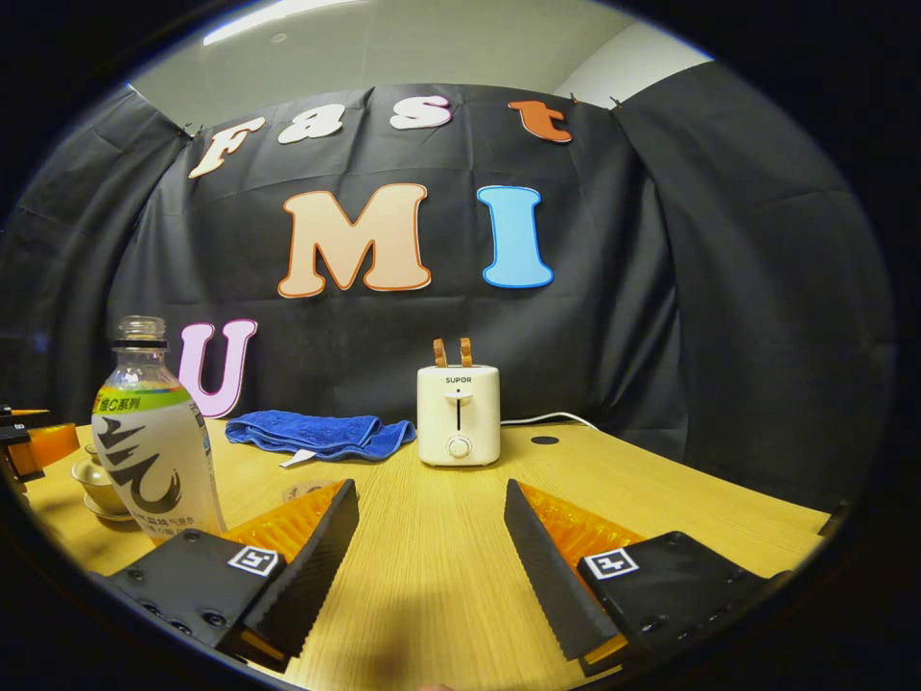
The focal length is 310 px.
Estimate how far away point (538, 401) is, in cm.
71.2
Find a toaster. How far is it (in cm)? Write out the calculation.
Position in the image: (459, 390)
Edge pixels: (417, 415), (499, 415)
Size in pixels = 499 − 417 = 82 px
Physical size ≈ 12.4 cm
Distance from the camera = focal length × physical size ÷ size in pixels = 310 × 12.4 ÷ 82 = 46.9 cm
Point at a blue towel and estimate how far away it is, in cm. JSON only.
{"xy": [279, 430], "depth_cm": 52.4}
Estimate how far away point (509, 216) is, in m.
0.69
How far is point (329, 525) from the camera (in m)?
0.10
